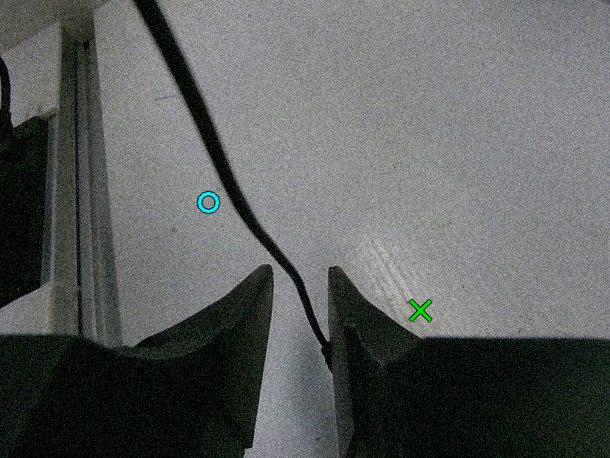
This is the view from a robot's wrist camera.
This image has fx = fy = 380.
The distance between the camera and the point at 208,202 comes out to 239 mm.
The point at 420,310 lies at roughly 165 mm from the camera.
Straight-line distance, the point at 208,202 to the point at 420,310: 146 mm.
